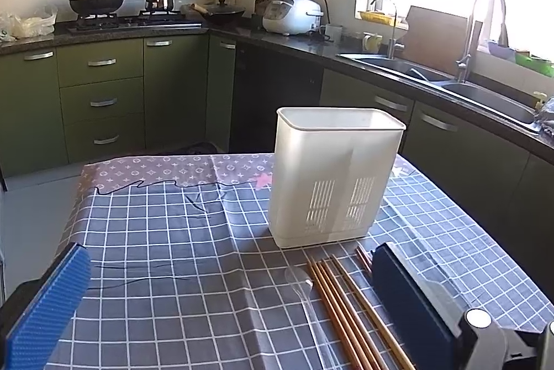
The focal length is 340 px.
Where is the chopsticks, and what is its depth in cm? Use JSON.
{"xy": [365, 343], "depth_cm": 26.4}
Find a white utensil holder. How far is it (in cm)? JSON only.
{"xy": [335, 177], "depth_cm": 35.1}
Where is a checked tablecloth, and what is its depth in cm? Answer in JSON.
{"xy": [178, 343], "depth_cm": 26.6}
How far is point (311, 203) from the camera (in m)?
0.36
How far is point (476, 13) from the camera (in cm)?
110.8
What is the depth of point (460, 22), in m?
1.14
